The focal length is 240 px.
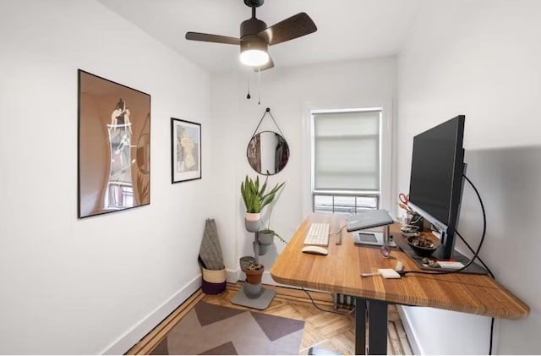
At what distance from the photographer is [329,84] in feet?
8.68

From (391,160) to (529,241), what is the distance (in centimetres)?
184

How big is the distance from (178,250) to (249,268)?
2.49 ft

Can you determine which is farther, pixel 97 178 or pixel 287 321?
pixel 287 321

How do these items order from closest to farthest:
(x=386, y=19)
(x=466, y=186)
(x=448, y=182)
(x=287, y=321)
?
(x=448, y=182) < (x=466, y=186) < (x=386, y=19) < (x=287, y=321)

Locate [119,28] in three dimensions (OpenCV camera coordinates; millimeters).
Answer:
(-1126, -1116, 1785)

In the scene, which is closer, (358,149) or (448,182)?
(448,182)

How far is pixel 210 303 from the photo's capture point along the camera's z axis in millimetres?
2494

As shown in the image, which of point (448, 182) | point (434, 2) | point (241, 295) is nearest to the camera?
point (448, 182)

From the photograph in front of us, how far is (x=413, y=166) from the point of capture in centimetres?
146

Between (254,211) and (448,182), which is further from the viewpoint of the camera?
(254,211)

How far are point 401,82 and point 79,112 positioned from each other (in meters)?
2.62

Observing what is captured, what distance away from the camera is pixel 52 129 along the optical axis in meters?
1.38

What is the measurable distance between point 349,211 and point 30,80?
9.22ft

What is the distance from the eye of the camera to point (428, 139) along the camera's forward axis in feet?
3.90

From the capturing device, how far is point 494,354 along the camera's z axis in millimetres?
885

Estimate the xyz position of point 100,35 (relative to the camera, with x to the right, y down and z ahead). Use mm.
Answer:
(-1168, -974, 1641)

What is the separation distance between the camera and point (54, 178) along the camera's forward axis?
1396 millimetres

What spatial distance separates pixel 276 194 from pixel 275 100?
43.3 inches

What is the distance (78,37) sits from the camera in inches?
59.4

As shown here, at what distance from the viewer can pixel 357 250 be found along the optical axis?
1.24m

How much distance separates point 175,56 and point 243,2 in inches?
42.3

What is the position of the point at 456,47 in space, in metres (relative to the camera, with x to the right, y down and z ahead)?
(0.93, -0.65, 1.19)
